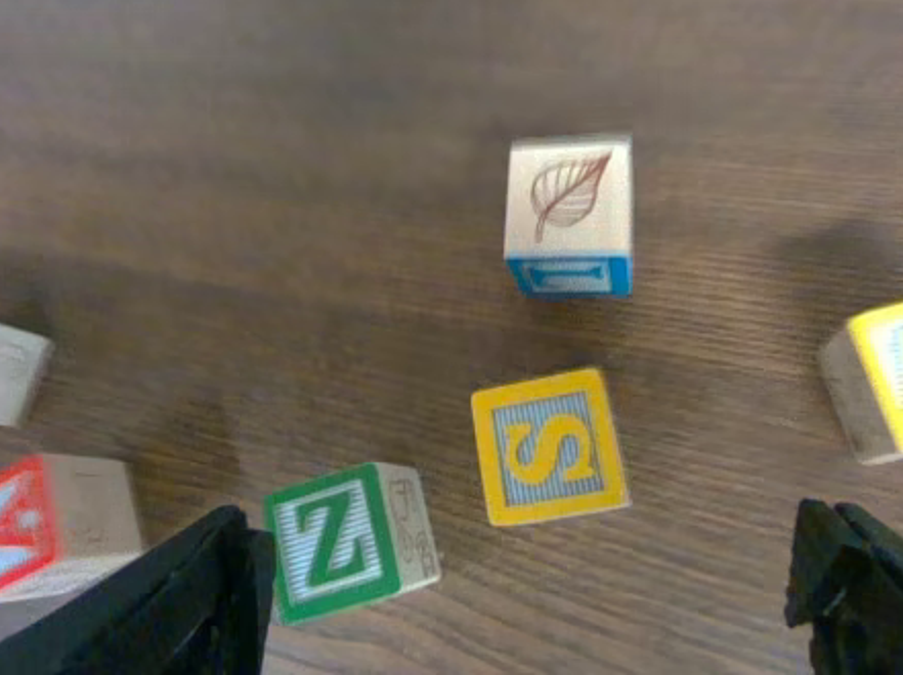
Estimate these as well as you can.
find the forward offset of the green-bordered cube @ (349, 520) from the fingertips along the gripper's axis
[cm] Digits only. 4.6
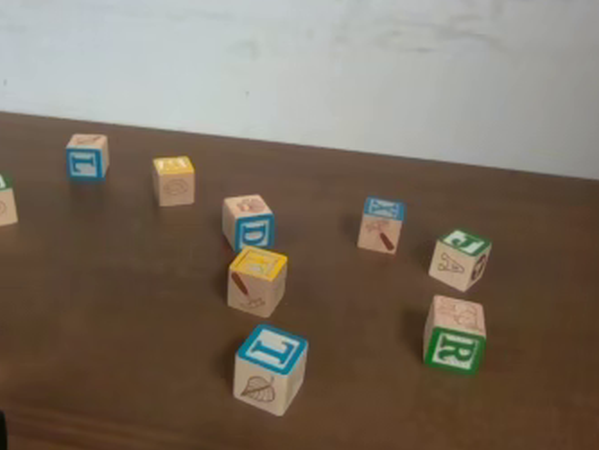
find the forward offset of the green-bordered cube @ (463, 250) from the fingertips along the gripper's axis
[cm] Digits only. 29.8
